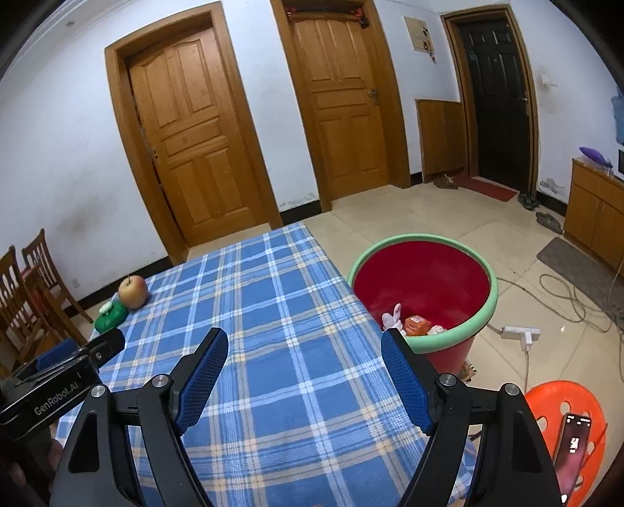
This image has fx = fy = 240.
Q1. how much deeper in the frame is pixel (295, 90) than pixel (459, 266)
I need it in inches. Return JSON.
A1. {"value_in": 42.4}

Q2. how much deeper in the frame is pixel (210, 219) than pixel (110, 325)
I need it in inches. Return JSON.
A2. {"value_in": 64.6}

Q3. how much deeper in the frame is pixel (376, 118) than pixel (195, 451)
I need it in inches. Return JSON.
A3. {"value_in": 69.7}

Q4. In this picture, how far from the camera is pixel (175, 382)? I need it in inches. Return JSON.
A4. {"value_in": 2.7}

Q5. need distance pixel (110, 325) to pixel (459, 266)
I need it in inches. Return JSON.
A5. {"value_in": 27.1}

